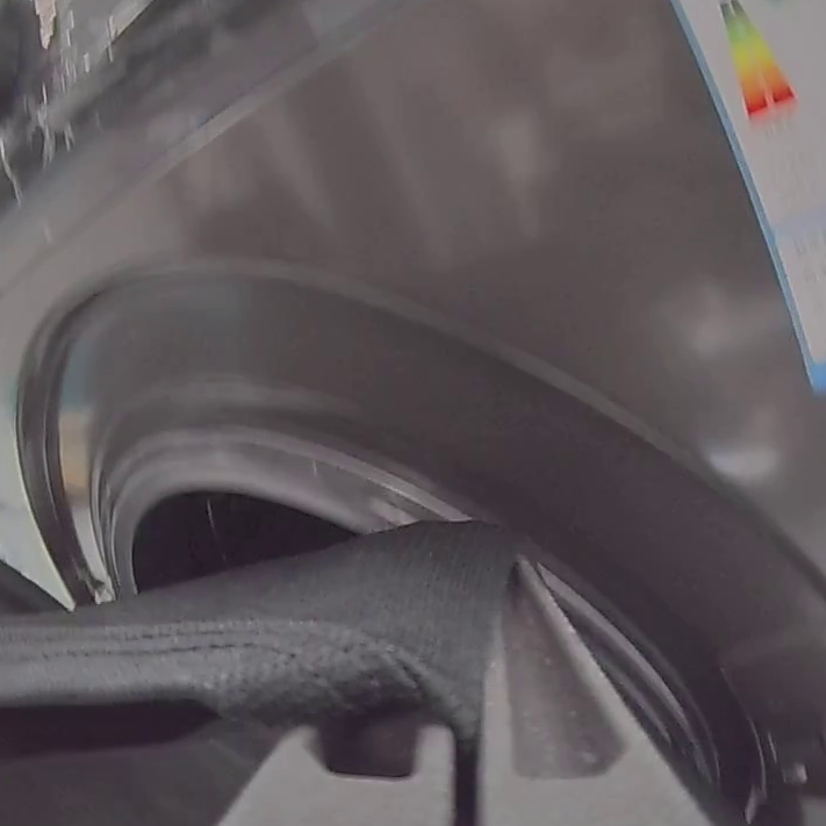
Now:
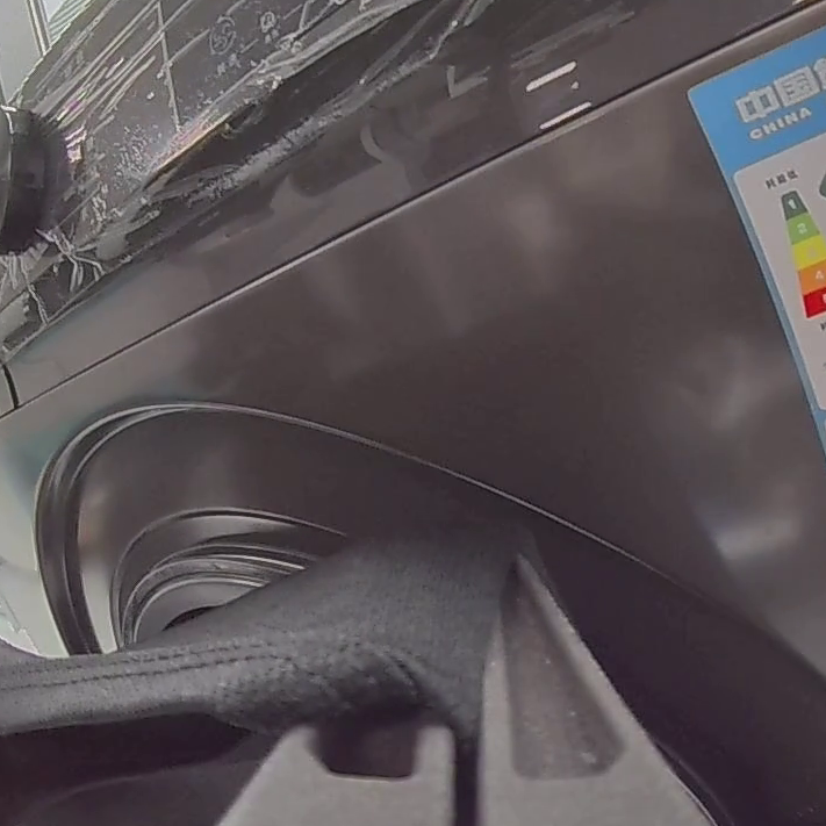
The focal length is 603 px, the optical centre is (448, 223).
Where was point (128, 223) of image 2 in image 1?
[98, 81]
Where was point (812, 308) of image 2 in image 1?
[755, 112]
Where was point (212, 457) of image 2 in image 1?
[188, 321]
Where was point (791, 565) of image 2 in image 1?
[751, 409]
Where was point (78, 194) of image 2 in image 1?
[51, 60]
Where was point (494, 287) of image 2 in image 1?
[441, 107]
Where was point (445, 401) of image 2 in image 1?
[397, 230]
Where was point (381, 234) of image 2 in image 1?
[334, 63]
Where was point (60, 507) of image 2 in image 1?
[40, 389]
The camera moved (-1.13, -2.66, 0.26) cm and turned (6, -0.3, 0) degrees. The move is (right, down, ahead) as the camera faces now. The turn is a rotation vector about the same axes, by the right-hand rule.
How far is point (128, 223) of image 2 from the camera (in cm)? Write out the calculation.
Same point in image 1: (98, 81)
Lens distortion: too large to triangulate
Estimated depth ≈ 17.4 cm
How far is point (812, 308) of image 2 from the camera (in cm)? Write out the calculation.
Same point in image 1: (755, 112)
Lens distortion: too large to triangulate
Estimated depth ≈ 10.8 cm
